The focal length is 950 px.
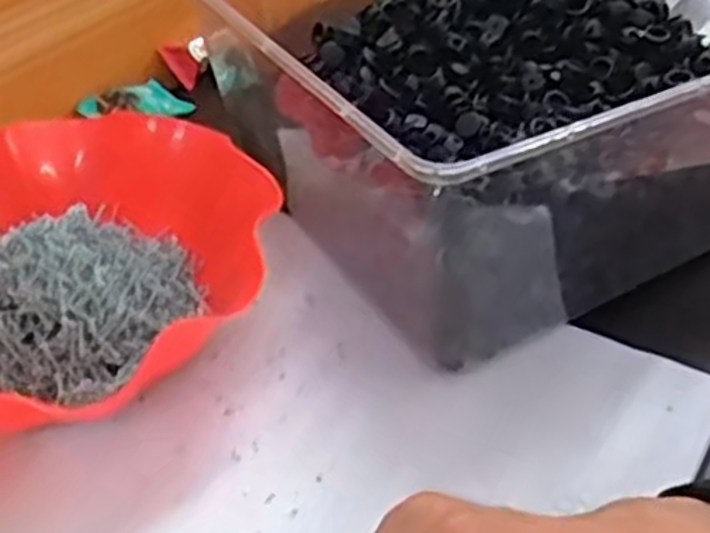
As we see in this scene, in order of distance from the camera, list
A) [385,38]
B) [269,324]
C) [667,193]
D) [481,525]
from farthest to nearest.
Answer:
[385,38] > [269,324] > [667,193] > [481,525]

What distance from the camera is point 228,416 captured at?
1.582ft

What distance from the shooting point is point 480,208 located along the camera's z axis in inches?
17.11

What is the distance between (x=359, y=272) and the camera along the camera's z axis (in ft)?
1.72

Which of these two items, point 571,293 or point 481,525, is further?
point 571,293

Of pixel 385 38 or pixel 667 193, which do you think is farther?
pixel 385 38

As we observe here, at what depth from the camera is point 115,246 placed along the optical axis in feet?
1.75

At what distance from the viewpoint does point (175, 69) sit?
2.433 ft

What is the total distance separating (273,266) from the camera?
571 mm

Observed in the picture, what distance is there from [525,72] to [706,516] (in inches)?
13.59

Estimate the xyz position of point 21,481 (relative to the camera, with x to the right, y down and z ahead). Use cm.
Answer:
(-15.0, 9.7, 45.8)

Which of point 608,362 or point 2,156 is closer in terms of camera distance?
point 608,362

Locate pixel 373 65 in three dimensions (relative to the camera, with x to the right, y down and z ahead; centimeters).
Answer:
(1.2, -13.0, 60.3)

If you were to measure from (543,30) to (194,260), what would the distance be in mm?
274

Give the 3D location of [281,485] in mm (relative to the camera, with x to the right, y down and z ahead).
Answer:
(-32, 99, 448)

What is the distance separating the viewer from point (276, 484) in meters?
0.45

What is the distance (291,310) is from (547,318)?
0.14m

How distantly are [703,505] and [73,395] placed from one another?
291mm

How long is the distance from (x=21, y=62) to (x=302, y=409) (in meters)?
0.36

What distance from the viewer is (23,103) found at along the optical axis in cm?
69.2

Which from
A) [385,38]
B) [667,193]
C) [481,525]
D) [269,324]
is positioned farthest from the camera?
[385,38]

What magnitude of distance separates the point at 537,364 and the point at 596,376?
3.1cm

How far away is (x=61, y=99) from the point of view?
71.2 centimetres
